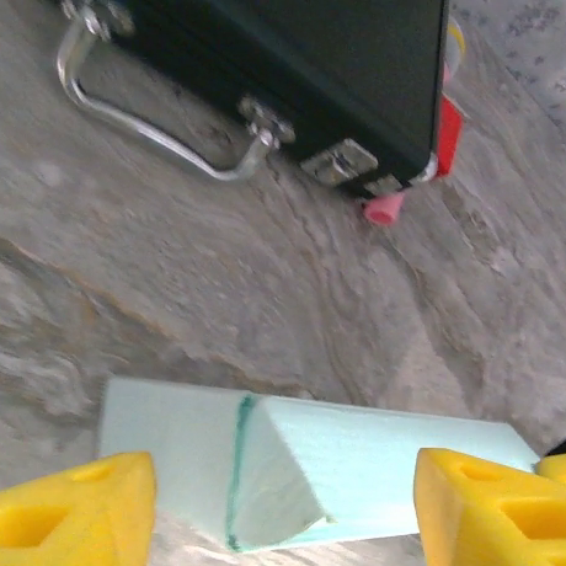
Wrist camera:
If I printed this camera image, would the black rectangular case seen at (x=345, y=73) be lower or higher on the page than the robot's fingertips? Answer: Higher
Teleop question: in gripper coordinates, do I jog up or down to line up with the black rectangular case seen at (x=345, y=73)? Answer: Up
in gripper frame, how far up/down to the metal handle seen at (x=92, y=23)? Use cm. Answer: 9 cm up
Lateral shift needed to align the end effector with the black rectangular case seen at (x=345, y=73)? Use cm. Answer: 3 cm to the right
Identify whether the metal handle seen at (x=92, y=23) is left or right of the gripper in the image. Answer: Left
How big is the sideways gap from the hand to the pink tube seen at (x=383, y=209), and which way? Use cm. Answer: 7 cm to the right
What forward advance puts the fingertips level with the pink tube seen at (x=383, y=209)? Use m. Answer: 0.25 m
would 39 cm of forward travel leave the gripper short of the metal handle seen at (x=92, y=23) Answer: No
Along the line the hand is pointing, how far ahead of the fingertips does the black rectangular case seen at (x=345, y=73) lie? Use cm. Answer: 20 cm
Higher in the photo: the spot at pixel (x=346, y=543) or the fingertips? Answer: The fingertips
